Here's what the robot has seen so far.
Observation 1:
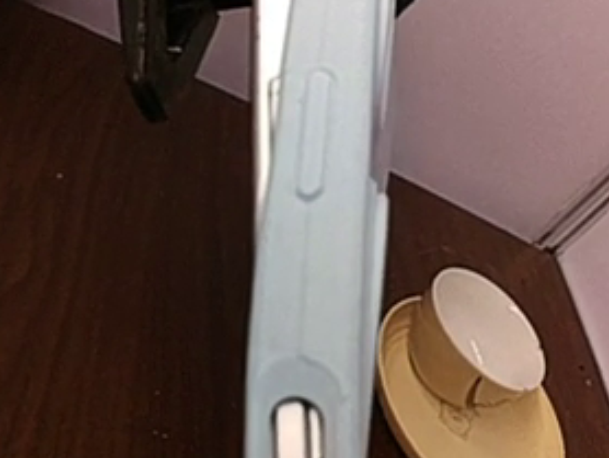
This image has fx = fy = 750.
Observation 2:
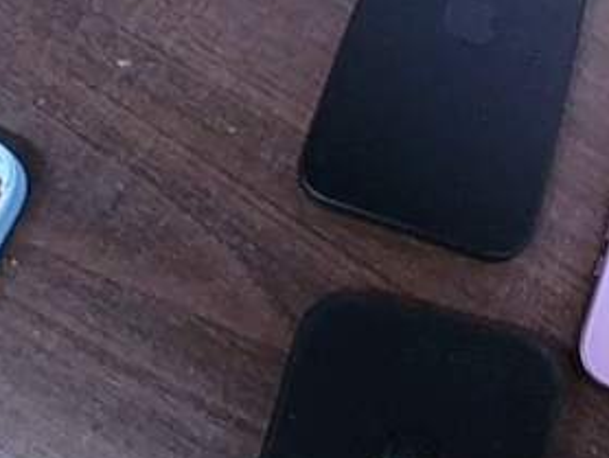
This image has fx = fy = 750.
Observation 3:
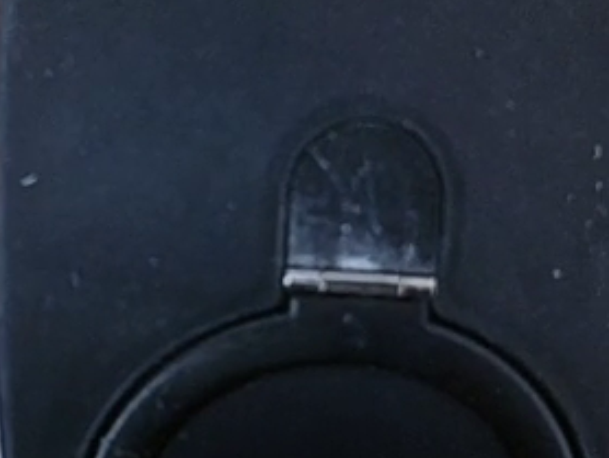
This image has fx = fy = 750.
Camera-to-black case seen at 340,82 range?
0.065 meters.
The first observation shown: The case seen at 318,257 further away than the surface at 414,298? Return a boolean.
False
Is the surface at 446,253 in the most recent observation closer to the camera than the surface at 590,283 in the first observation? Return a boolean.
True
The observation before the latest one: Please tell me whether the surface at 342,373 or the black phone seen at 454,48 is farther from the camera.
The black phone seen at 454,48.
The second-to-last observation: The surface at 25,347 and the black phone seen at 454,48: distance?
0.157 meters.
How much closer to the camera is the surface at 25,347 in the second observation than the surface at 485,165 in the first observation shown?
0.662 meters.
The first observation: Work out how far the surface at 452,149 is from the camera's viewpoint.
0.844 meters.
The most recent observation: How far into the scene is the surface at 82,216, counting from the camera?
0.067 meters.
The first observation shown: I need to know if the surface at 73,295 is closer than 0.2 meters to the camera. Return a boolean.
False
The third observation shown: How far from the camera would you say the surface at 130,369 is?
0.069 meters.
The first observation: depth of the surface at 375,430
0.510 meters.
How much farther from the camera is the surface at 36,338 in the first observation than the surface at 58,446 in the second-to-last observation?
0.207 meters.
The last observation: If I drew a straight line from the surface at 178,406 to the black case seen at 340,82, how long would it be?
0.034 meters.
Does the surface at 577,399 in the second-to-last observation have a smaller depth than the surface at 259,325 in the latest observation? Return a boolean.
False
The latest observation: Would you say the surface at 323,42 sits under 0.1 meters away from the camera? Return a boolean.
True
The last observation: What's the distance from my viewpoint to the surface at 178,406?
0.069 meters.
